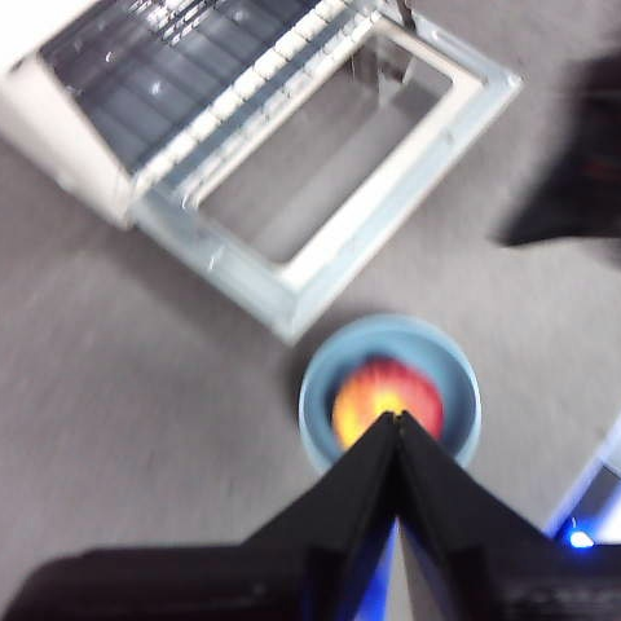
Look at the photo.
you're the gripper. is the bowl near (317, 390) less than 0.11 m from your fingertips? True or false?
false
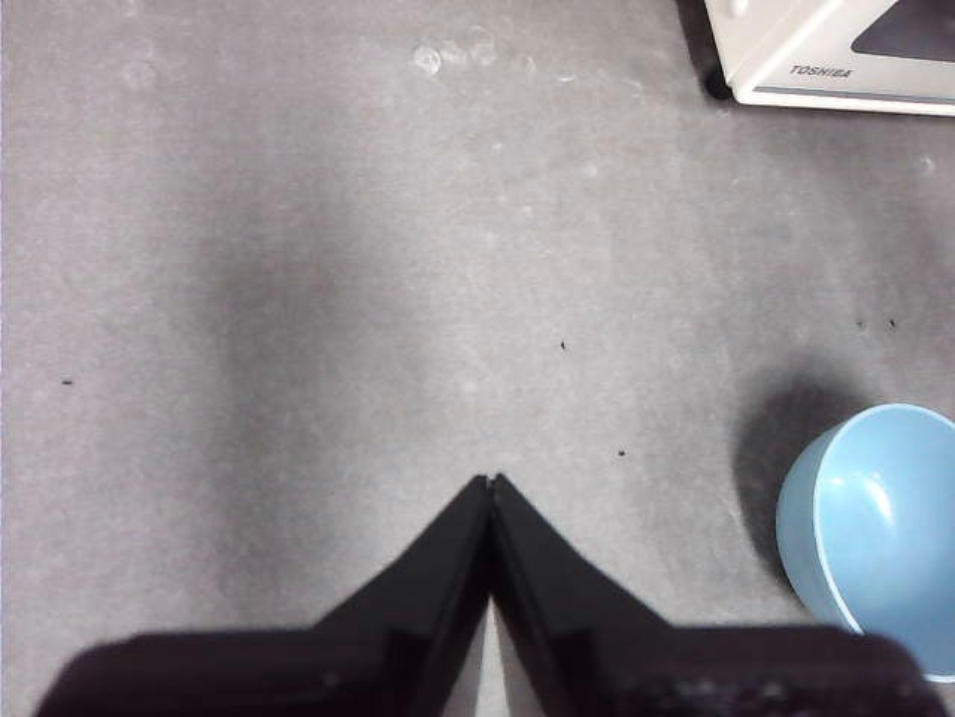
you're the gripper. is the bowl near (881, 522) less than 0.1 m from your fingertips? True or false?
false
